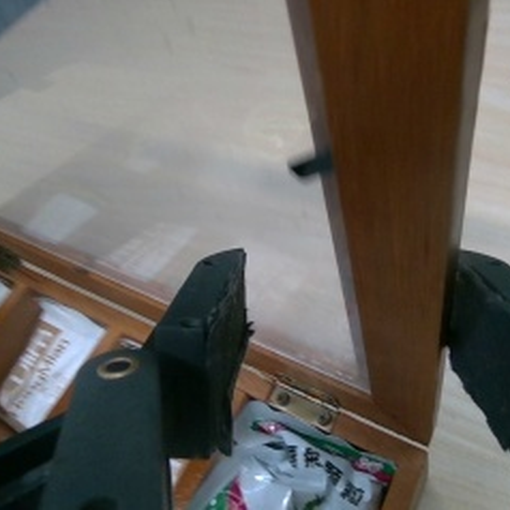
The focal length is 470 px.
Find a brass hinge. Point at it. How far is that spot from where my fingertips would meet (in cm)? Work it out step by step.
Where the fingertips would meet: at (342, 279), depth ≈ 11.2 cm
Brass hinge: at (298, 399), depth ≈ 15.8 cm
Forward = object depth − fingertip depth = 15.8 − 11.2 = 4.6 cm
Right of the fingertips ≈ -1.1 cm
Down from the fingertips ≈ 4.3 cm
Straight-line distance = √(forward² + right² + down²) = √(4.6² + (-1.1)² + 4.3²) = 6.4 cm
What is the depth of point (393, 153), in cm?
6.1
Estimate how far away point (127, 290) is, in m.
0.198
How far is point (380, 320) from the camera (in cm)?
8.9
